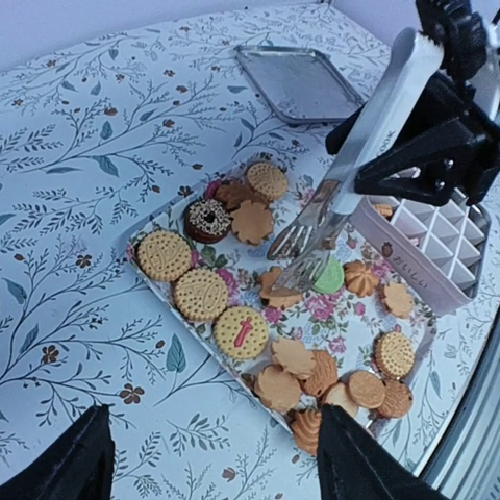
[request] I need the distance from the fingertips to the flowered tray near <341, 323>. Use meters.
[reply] 0.270 metres.
